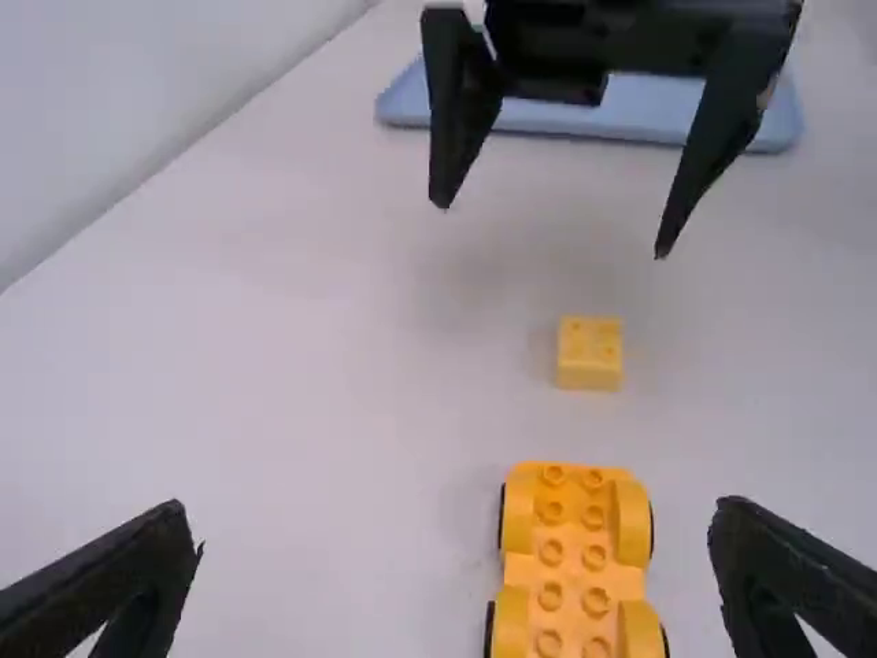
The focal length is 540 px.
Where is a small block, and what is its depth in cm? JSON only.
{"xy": [589, 352], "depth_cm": 27.4}
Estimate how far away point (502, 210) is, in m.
0.41
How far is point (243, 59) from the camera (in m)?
0.60
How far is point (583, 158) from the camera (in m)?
0.45
